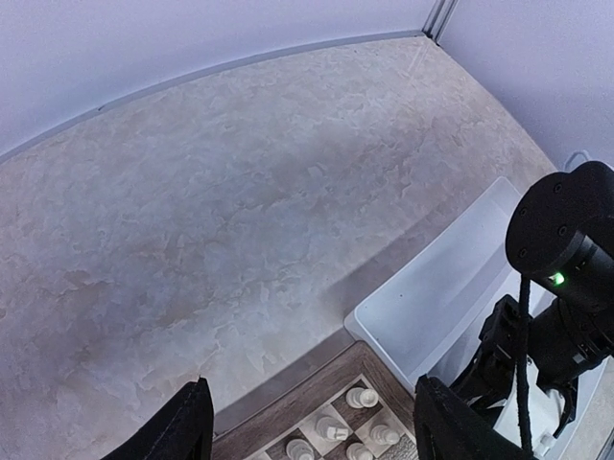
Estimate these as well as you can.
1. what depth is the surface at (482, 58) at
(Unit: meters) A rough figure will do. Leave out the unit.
0.56
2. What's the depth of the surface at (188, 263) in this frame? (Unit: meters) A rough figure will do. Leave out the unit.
0.29
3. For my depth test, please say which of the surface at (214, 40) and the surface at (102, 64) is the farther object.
surface at (214, 40)
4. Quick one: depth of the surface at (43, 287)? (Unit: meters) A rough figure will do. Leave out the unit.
0.25
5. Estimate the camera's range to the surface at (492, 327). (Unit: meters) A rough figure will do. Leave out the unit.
0.21
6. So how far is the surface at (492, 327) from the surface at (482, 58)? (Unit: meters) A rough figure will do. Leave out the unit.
0.59
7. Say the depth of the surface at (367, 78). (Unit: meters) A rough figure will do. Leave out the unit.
0.46
